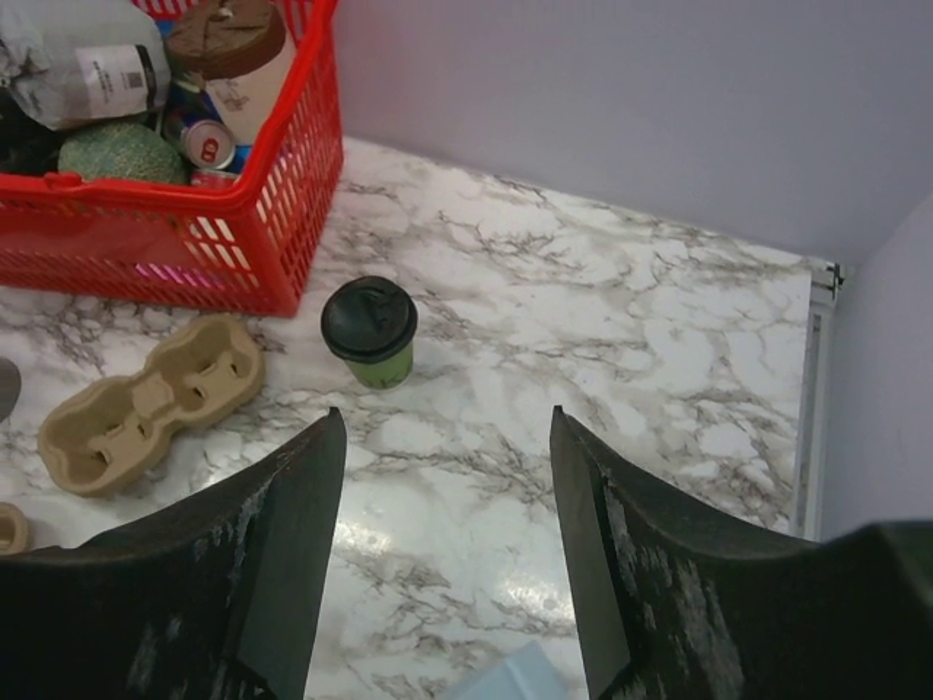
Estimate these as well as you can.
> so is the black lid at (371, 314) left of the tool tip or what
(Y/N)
Y.
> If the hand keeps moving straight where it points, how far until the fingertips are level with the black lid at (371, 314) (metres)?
About 0.291 metres along the axis.
